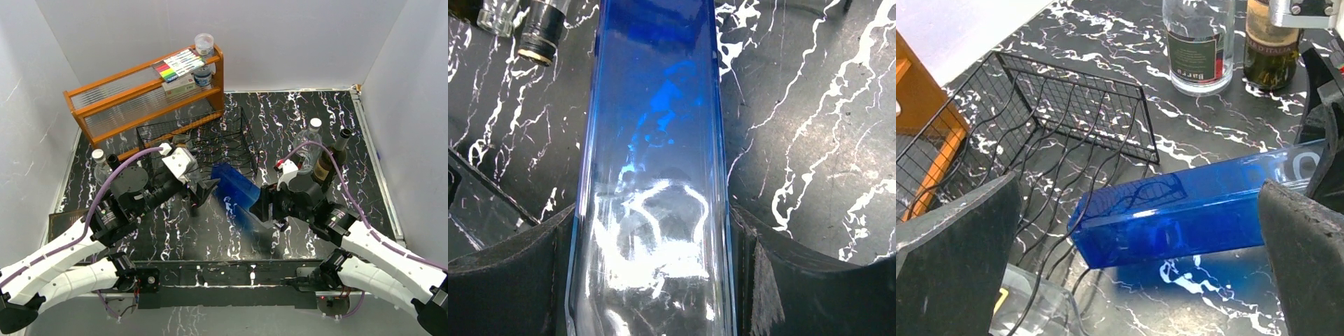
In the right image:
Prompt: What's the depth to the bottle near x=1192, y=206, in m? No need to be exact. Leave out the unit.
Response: 0.33

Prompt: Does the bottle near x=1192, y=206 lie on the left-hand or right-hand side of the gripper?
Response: right

